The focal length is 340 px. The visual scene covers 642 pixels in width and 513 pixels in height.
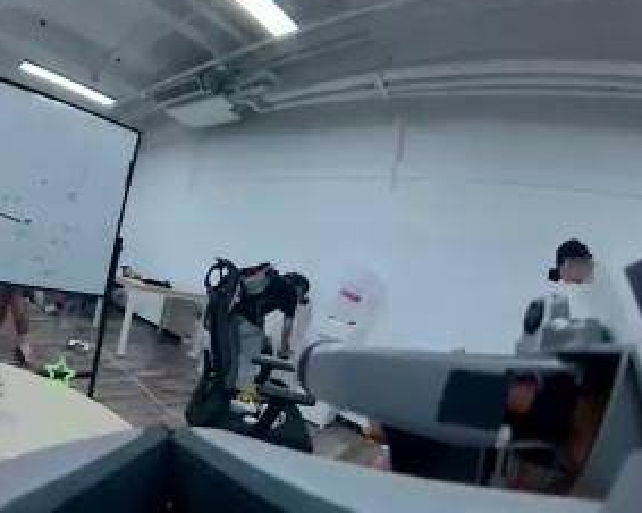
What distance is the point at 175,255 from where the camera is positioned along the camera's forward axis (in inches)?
153.44

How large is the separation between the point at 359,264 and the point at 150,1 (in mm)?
2838

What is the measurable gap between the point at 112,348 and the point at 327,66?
136.47 inches

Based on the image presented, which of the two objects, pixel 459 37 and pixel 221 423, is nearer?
pixel 221 423

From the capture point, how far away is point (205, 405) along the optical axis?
132.6cm

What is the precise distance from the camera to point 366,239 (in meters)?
3.135

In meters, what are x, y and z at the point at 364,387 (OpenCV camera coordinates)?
(0.019, 0.052, 0.140)

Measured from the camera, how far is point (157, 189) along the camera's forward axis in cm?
425.5

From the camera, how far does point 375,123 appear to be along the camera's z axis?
10.785 ft

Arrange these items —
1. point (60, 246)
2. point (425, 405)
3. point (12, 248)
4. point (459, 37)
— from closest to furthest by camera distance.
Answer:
point (425, 405)
point (12, 248)
point (60, 246)
point (459, 37)

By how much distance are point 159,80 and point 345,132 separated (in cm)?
246.2

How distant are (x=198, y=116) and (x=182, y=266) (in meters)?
1.817

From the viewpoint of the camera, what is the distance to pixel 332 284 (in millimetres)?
3157

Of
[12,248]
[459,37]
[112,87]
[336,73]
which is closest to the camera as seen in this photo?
[12,248]

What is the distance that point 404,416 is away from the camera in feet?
0.432

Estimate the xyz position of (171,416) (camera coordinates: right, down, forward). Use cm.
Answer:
(-88.4, 105.1, 192.7)

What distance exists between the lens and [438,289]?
284.9 cm

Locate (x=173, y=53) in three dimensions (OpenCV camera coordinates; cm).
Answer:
(-147.8, -235.0, 329.6)

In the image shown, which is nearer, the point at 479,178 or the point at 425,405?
the point at 425,405

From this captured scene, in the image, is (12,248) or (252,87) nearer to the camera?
(12,248)

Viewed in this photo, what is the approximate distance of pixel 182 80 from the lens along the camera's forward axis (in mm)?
3290

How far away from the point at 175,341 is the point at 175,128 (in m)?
2.960

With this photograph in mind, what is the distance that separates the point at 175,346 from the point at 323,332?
178.7 centimetres
